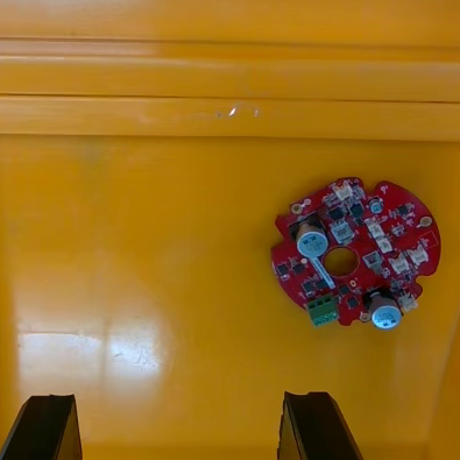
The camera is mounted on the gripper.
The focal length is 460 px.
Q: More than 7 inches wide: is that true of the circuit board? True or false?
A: false
